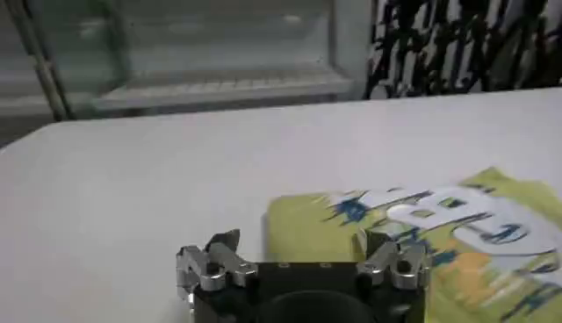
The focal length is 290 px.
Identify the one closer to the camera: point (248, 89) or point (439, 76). point (248, 89)
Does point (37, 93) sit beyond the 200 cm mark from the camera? No
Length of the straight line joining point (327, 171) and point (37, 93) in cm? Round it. 123
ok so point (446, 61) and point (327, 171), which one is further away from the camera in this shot point (446, 61)
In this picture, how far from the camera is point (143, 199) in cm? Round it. 31
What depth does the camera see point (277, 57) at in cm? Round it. 131
